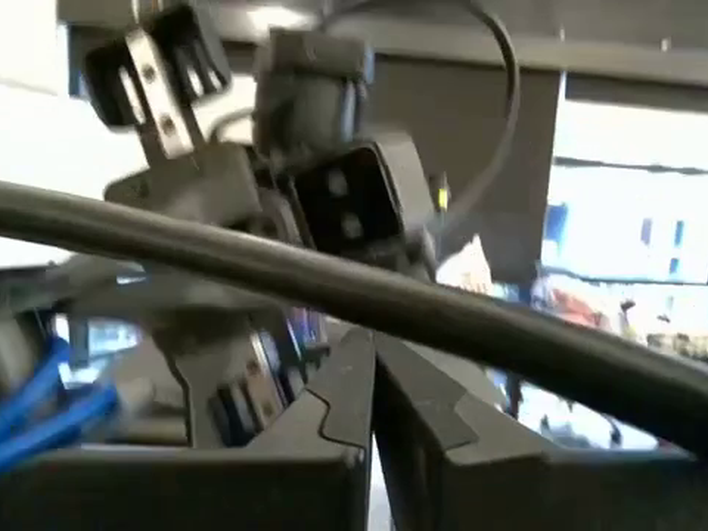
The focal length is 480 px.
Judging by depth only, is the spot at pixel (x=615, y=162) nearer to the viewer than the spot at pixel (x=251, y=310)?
No.
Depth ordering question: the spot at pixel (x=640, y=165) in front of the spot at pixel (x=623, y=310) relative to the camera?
No.
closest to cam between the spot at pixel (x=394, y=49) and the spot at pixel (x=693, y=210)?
spot at pixel (x=394, y=49)
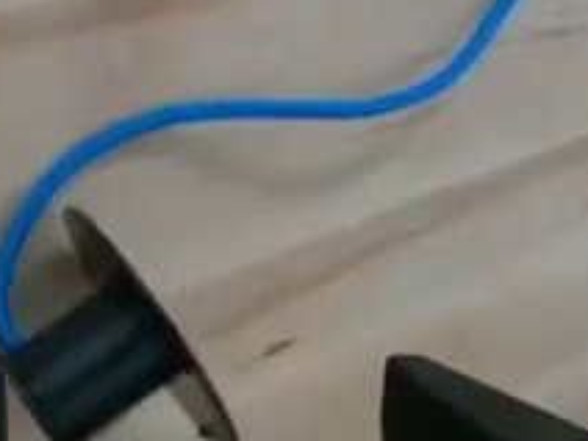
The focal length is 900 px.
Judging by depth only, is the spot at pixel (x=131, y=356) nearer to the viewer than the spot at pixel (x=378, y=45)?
Yes.
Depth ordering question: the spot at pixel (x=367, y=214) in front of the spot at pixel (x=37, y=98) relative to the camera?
No.
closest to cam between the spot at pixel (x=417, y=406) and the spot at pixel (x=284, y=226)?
spot at pixel (x=417, y=406)
